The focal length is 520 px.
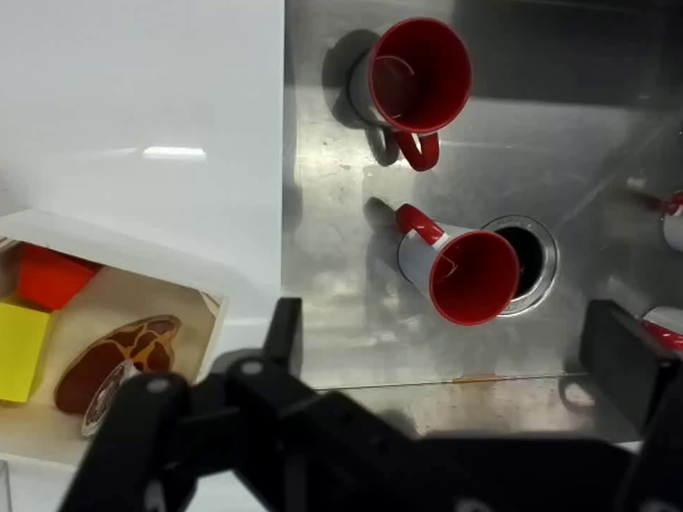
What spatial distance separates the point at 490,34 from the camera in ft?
3.15

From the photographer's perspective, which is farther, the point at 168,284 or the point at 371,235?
the point at 371,235

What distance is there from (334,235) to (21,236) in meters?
0.72

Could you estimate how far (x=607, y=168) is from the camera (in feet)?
3.55

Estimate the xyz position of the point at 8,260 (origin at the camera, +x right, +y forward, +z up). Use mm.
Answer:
(-189, 297, -3)

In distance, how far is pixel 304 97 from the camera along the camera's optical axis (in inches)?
35.26

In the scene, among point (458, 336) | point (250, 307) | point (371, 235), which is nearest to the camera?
point (250, 307)

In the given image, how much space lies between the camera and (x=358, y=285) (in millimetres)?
1019

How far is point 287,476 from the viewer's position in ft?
0.32

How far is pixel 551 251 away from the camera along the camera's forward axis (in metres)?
1.09

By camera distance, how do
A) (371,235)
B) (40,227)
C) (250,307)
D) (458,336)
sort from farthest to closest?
(458,336)
(371,235)
(250,307)
(40,227)

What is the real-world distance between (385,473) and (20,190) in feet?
1.08

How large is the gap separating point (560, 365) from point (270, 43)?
1.07 metres

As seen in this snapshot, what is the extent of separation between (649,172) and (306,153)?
73.7cm

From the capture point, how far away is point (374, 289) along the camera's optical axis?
1.03 m

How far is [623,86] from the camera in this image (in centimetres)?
104.1

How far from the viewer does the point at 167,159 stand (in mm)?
337

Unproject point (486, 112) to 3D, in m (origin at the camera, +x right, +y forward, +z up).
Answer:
(0.276, 0.993, 0.274)

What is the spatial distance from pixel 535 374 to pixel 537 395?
45mm

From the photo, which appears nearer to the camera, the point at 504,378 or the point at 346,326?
the point at 346,326

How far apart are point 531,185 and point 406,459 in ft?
3.46

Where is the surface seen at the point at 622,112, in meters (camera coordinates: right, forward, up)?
(0.568, 1.056, 0.290)

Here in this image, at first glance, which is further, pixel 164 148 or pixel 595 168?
pixel 595 168
